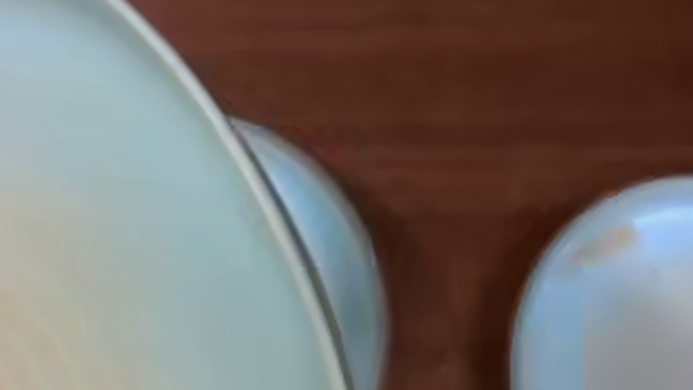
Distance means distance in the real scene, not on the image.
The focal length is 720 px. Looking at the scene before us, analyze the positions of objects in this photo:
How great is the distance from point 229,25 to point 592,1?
0.19m

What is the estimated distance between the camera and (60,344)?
0.12 m

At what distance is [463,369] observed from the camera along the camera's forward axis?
32.9 cm

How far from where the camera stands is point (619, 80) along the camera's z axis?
0.37 m

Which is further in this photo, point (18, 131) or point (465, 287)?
point (465, 287)

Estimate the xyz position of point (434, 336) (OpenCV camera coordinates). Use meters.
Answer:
(0.042, 0.067, 0.333)

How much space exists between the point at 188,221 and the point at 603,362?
0.891ft

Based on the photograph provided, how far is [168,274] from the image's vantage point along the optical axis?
0.11 m

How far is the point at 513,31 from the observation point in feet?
1.25

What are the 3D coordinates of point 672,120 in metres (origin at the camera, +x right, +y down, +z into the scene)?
(0.169, -0.039, 0.368)

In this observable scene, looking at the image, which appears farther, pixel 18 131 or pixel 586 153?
pixel 586 153

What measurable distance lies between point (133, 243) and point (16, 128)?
29mm

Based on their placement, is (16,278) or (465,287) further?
(465,287)

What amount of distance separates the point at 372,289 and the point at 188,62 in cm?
14.9

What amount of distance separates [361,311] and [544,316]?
8.7 centimetres

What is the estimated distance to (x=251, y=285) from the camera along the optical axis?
10.9cm

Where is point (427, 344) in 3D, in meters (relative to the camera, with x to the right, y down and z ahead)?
(0.039, 0.071, 0.332)

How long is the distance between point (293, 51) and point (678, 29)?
20.6 centimetres

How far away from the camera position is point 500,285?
1.119ft

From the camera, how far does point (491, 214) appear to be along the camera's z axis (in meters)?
0.35

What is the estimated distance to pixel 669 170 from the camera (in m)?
0.36
